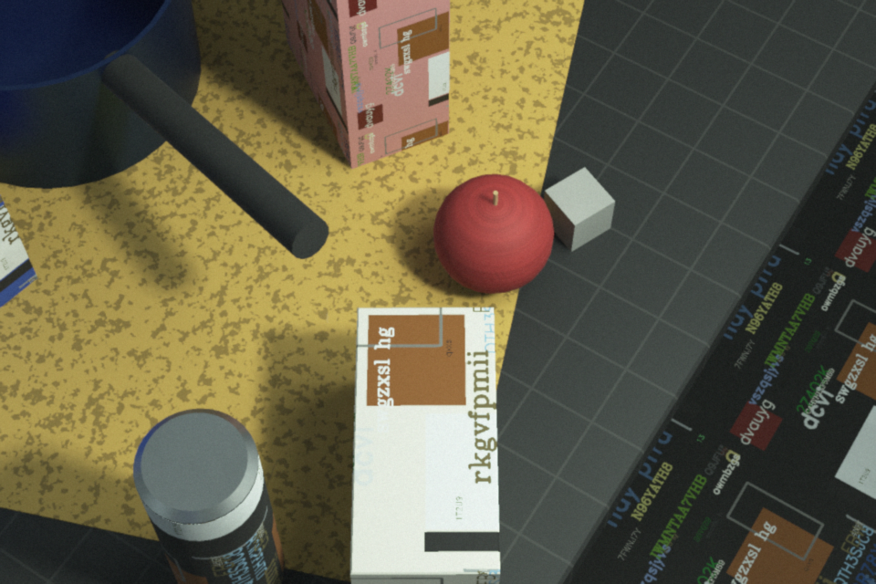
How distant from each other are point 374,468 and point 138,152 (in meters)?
0.276

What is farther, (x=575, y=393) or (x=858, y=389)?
(x=858, y=389)

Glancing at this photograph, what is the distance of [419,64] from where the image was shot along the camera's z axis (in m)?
0.829

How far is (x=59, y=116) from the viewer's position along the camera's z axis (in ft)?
2.695

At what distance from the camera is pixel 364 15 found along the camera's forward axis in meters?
0.777

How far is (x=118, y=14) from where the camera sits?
0.938 meters

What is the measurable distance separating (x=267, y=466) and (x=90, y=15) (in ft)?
1.052

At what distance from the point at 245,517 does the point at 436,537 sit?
0.088 metres

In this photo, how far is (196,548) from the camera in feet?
2.181

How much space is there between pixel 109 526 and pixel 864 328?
132.3 cm

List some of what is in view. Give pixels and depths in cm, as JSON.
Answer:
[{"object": "box", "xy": [425, 447], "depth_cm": 71.2}, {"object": "can", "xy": [209, 500], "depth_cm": 64.0}]

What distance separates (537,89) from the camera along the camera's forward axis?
0.914 metres

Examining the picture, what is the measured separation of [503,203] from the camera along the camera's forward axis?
80.2cm

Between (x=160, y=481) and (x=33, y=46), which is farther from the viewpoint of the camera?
(x=33, y=46)

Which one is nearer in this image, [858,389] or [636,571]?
[636,571]

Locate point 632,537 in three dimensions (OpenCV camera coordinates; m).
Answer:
(0.223, 0.282, 1.766)

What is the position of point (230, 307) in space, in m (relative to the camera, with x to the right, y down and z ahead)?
(-0.113, 0.009, 0.840)

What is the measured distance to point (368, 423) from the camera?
718 millimetres
